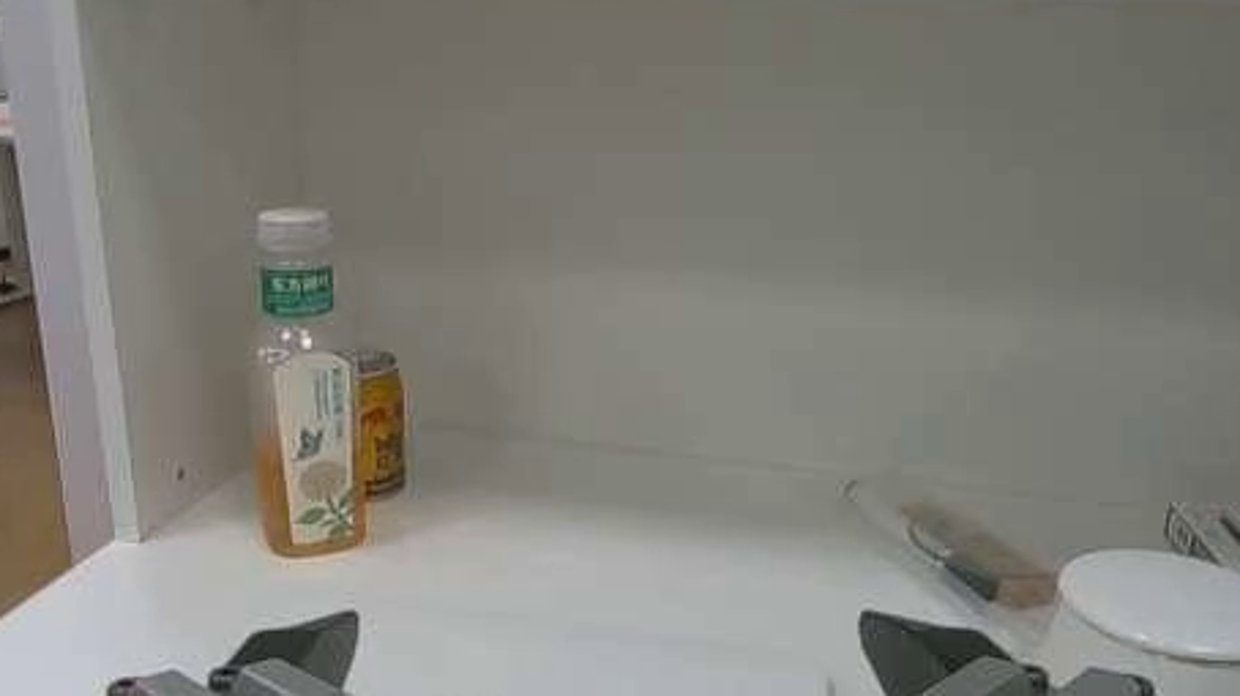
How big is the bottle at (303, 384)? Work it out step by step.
Real size ≈ 20.5 cm
Edges: (291, 208), (315, 556)
Size in the image = √((315 − 291)² + (556 − 208)²) = 349 px
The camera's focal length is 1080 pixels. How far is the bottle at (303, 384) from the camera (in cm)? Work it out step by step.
Distance = focal length × real size / size in the image = 1080 × 20.5 / 349 = 63.4 cm
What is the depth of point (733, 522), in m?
0.696
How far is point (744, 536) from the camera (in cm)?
68.0
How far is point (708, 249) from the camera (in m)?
0.748
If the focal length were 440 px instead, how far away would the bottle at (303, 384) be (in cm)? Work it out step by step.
Distance = focal length × real size / size in the image = 440 × 20.5 / 349 = 25.8 cm
